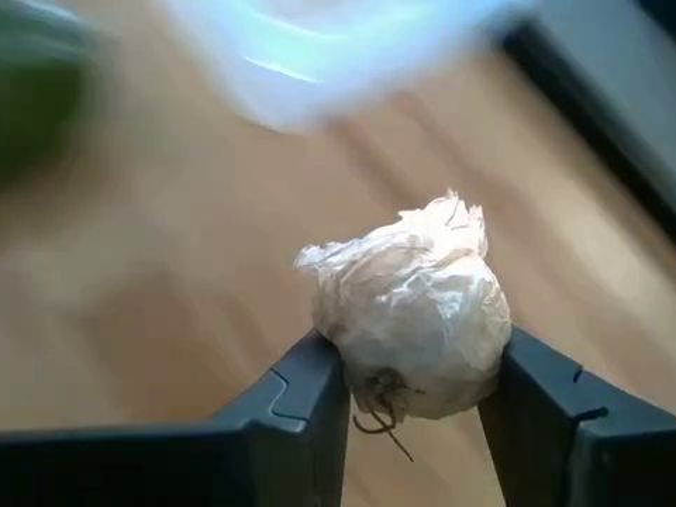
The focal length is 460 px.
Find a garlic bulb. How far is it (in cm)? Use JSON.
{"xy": [413, 317], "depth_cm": 8.0}
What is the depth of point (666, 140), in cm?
32.1
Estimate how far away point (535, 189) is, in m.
0.263
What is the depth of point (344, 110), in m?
0.234
